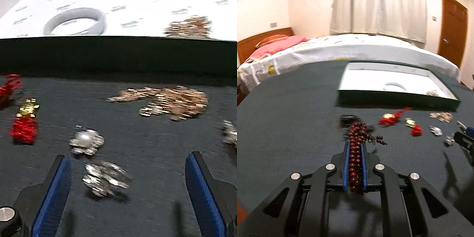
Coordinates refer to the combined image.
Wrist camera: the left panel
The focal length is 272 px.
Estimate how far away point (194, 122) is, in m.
0.18
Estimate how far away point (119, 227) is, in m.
0.13
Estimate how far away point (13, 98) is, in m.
0.21
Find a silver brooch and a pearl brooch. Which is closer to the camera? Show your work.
Silver brooch: pixel (105, 174), depth ≈ 14.4 cm
Pearl brooch: pixel (86, 141), depth ≈ 16.8 cm
Depths: 14.4 < 16.8
Closer to the camera: silver brooch
